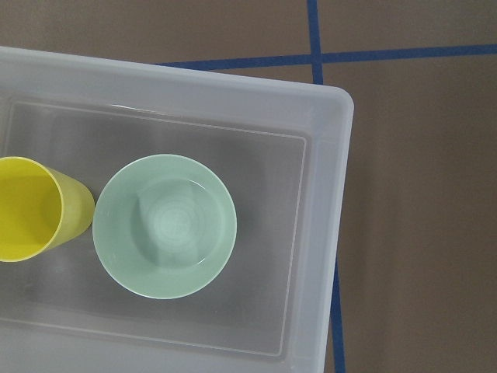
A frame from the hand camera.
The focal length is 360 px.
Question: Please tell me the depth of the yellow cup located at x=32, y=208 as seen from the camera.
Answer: 32.7 centimeters

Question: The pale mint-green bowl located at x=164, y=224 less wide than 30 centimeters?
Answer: yep

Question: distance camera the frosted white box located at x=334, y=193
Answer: 25.6 centimeters

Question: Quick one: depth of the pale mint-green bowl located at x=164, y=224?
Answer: 34.6 centimeters

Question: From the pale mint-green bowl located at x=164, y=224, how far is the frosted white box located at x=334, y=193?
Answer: 17.1 centimeters

